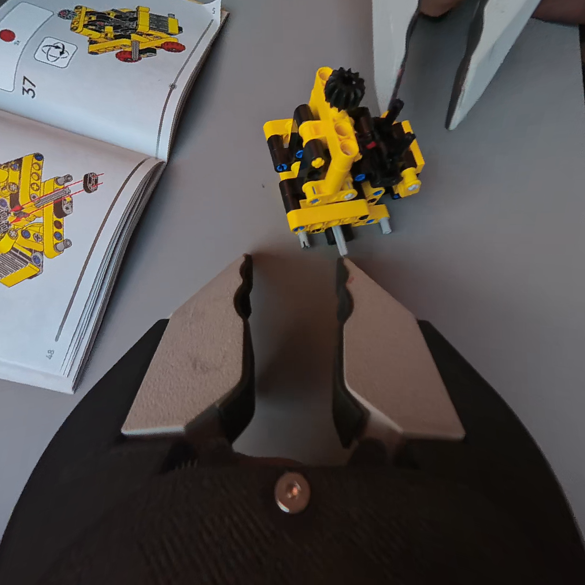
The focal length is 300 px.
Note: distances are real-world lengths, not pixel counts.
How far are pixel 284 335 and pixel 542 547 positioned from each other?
113 mm

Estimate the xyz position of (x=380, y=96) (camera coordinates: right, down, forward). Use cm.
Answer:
(4.5, -9.8, 14.5)

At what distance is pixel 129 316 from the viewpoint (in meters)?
0.14

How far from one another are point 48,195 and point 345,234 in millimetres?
140

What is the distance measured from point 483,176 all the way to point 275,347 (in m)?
0.17

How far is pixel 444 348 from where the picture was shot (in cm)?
8.2

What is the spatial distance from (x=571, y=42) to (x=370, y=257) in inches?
10.25

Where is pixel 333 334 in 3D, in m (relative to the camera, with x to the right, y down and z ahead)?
(0.021, 0.022, 0.153)

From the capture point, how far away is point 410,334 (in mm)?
87

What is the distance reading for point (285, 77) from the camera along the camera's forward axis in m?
0.18

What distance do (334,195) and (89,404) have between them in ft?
0.35

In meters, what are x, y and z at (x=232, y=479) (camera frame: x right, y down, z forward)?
(-0.010, 0.032, 0.052)

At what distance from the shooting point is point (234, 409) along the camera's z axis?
0.07 metres

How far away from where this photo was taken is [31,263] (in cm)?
12.7

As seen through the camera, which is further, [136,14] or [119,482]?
[136,14]

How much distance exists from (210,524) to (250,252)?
0.406 ft

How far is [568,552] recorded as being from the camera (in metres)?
0.05

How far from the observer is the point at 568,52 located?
0.735 ft

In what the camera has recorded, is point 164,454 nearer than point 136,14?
Yes

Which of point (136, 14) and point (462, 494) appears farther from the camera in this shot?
point (136, 14)

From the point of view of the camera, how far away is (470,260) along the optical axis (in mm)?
173
